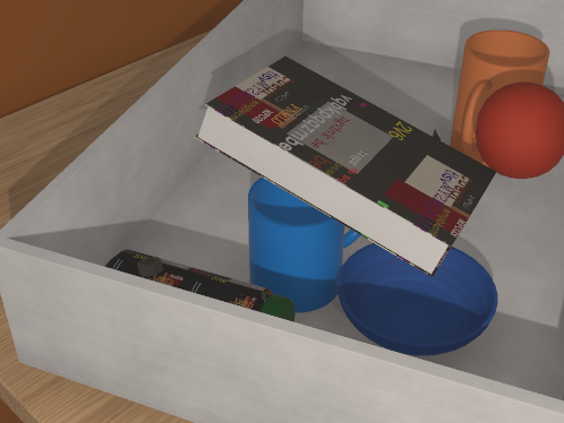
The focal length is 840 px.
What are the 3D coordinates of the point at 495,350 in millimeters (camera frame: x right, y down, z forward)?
(165, 107, 656)

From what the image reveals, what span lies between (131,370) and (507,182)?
429 mm

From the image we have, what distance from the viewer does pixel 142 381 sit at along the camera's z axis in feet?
1.96

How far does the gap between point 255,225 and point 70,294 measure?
15.3 cm

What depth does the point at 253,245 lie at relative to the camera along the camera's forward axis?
26.24 inches

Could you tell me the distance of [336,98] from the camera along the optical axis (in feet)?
2.35

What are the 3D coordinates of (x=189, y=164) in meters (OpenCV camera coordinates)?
(-0.092, -0.047, 0.837)

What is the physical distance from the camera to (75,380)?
63.1 cm

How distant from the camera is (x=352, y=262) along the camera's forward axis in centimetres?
68.3

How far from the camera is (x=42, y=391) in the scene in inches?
24.53

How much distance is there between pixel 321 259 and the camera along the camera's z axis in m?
0.65

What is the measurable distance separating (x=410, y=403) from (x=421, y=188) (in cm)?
19.5

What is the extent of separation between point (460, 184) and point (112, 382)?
1.009ft

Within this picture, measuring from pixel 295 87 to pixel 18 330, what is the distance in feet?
0.97

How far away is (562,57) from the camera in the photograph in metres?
0.96

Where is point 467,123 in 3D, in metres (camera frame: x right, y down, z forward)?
(0.173, -0.082, 0.793)

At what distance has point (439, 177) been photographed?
0.67 meters
